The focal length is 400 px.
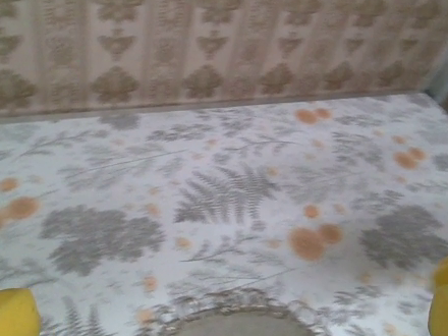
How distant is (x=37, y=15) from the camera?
476 millimetres

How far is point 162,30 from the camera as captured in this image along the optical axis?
1.814 ft

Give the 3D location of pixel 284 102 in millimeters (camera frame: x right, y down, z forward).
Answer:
(108, -118, 706)

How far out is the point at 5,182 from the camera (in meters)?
0.46

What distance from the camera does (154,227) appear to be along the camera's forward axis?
0.46 meters

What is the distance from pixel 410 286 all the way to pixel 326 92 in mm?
423

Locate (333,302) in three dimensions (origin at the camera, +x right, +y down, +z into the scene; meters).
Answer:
(0.123, 0.151, 0.446)

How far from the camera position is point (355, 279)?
1.556 ft

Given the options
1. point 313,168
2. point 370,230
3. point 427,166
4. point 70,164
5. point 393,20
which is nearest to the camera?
point 70,164

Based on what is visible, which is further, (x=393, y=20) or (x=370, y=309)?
(x=393, y=20)

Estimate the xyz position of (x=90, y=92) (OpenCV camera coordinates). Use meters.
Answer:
(-0.196, -0.110, 0.583)

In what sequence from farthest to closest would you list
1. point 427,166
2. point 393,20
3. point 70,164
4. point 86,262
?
1. point 393,20
2. point 427,166
3. point 70,164
4. point 86,262

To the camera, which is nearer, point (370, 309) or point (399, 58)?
point (370, 309)

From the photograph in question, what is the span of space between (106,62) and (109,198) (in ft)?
0.66

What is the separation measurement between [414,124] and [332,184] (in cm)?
29.3

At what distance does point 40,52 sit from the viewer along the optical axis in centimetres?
51.0

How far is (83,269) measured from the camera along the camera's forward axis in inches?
16.09

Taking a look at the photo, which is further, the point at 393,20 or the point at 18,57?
the point at 393,20

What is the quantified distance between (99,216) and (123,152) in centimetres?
10.9

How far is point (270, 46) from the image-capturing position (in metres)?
0.65

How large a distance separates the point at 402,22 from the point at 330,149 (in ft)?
0.98

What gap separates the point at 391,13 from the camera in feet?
2.28

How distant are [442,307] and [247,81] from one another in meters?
0.62
